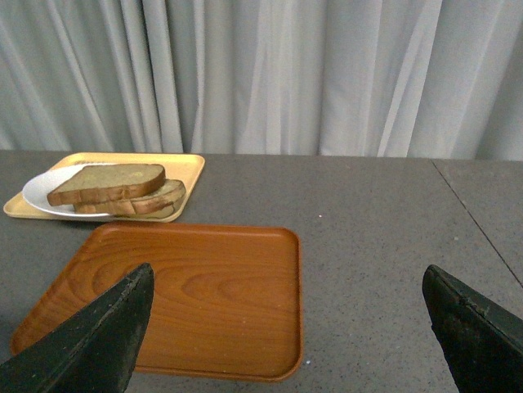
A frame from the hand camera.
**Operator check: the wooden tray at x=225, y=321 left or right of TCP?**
left

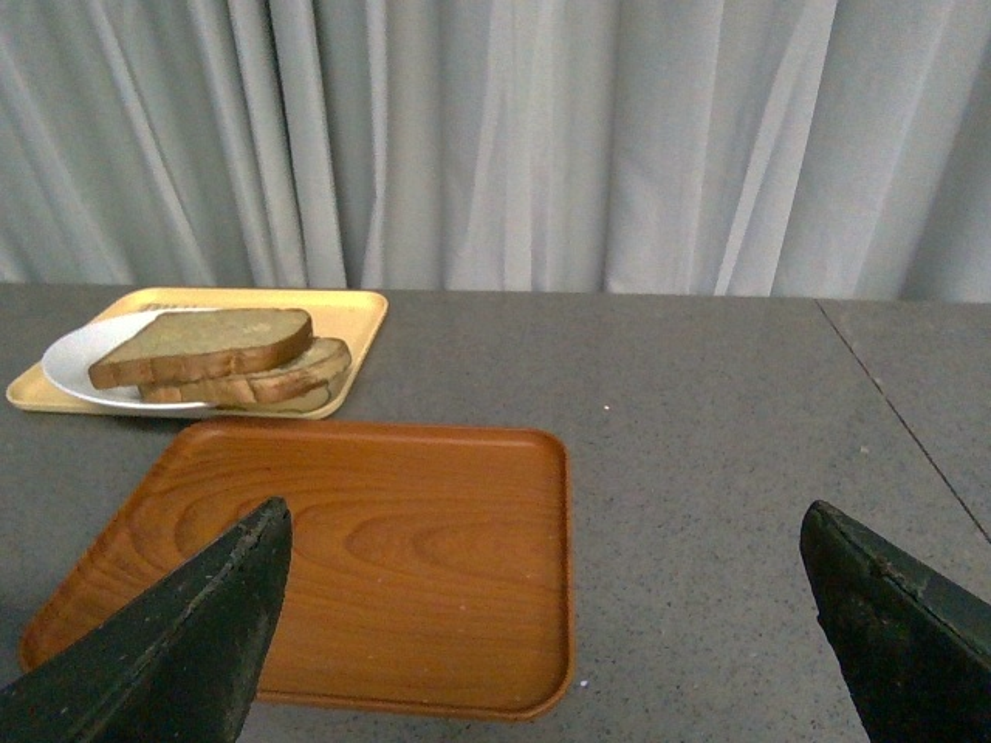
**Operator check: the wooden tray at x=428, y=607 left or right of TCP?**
left

